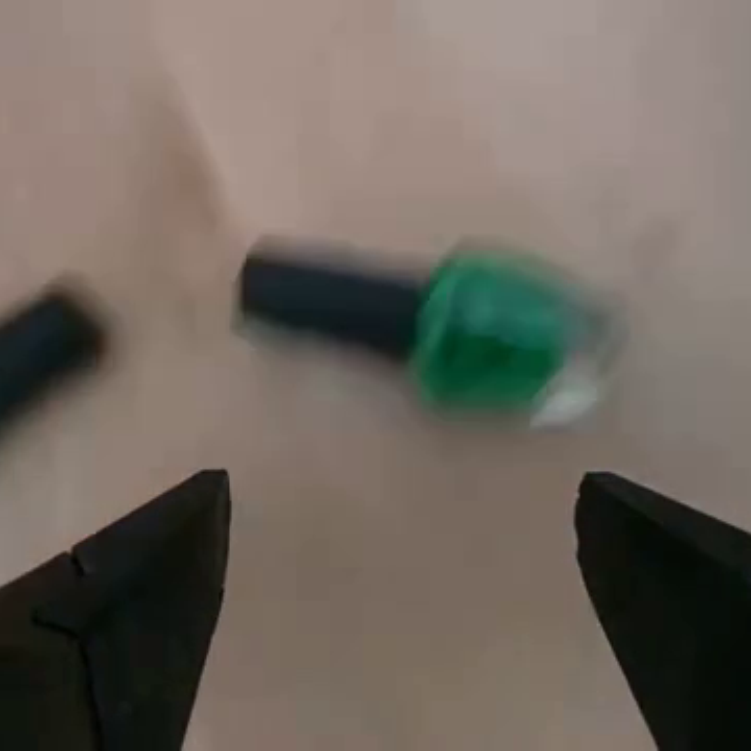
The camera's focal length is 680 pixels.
When swapping the green bottle at (499, 330) and the dark cap at (332, 301), which object travels toward the left of the frame: the dark cap at (332, 301) or the green bottle at (499, 330)?
the green bottle

Were this image turned on its side clockwise, would the green bottle at (499, 330) be shown below or above the dark cap at (332, 301)?
below

